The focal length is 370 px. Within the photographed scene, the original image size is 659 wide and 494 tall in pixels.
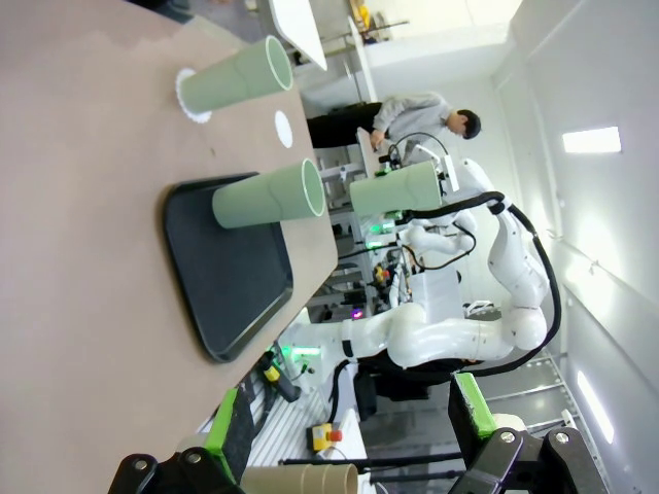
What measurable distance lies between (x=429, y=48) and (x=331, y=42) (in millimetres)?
1034

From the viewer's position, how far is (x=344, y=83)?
147.57 inches

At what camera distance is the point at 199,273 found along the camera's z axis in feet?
1.661

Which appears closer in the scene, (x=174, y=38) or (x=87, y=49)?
(x=87, y=49)

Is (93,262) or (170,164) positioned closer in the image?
(93,262)

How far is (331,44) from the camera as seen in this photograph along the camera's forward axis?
353.9cm

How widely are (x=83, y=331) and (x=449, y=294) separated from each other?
2.418 meters

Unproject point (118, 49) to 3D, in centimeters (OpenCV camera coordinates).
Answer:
(-27.5, -26.6, 38.6)

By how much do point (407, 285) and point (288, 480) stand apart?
222.2cm

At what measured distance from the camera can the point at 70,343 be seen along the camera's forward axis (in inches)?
11.36

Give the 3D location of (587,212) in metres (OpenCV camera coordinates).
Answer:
(2.414, -0.376, 2.914)

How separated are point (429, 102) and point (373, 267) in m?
1.224

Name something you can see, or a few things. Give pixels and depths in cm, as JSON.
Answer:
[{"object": "tray", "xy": [226, 278], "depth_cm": 56.8}, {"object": "coaster", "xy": [199, 115], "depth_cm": 56.1}]

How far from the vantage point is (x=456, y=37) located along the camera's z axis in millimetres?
3289

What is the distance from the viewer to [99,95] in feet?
1.167

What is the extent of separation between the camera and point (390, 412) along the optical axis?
409.4 centimetres

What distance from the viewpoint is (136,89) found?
0.419m

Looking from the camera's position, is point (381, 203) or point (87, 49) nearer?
point (87, 49)
